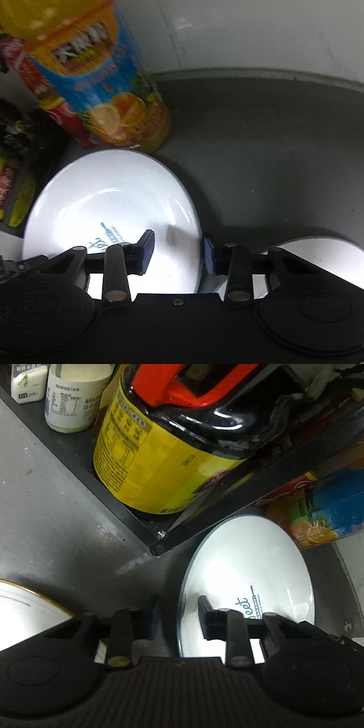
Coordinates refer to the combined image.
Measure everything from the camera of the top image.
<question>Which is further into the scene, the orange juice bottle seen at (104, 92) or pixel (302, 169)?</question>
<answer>pixel (302, 169)</answer>
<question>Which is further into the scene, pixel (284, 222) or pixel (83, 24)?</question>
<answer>pixel (284, 222)</answer>
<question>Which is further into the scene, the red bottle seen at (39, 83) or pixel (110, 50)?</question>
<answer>the red bottle seen at (39, 83)</answer>
